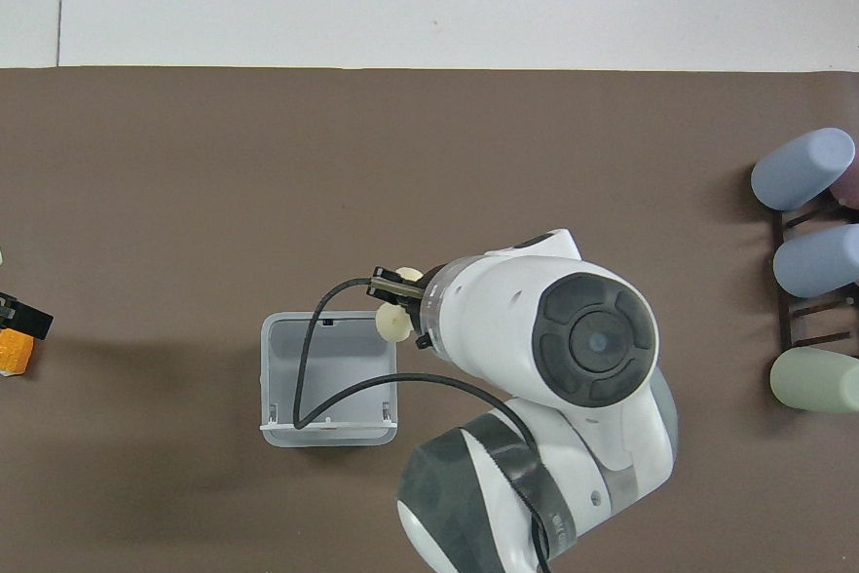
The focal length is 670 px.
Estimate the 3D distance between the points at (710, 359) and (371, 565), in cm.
50.3
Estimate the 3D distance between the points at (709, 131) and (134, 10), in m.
0.791
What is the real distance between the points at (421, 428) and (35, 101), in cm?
66.9
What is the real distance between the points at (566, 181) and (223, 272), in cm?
46.7
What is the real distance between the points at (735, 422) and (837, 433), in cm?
12.8
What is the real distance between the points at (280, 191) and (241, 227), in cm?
7.1
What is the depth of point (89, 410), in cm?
85.0
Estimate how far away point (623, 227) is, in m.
0.876
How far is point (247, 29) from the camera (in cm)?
91.1
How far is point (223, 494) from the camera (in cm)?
84.1
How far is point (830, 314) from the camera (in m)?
0.843
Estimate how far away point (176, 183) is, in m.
0.883
